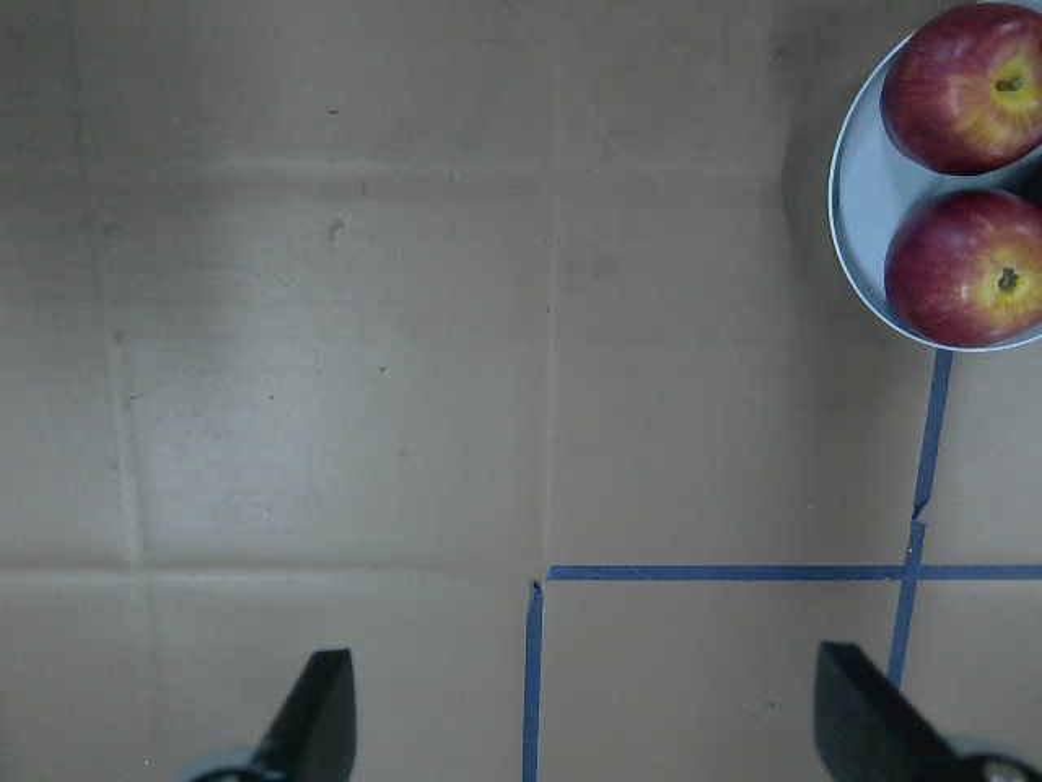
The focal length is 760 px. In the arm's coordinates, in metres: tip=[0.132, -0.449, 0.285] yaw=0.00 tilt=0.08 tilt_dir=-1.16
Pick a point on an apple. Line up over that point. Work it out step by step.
Apple: pixel (964, 259)
Where the gripper would land: (532, 406)
Offset right in the picture ~ 0.208 m
Offset up in the picture ~ 0.080 m
Picture right, in the arm's axes = (cos(yaw), sin(yaw)) = (cos(0.00), sin(0.00)) = (1.000, 0.000)
Picture up, in the arm's axes = (-sin(yaw), cos(yaw)) = (0.000, 1.000)
Move = offset right * picture right + offset up * picture up = 0.208 * (1.000, 0.000) + 0.080 * (0.000, 1.000) = (0.208, 0.080) m
New position = tip + move = (0.132, -0.449) + (0.208, 0.080) = (0.340, -0.369) m
Length of the move = sqrt(0.208**2 + 0.080**2) = 0.223 m
Lined up already (within 0.02 m)? 0.223 >= 0.02, so no
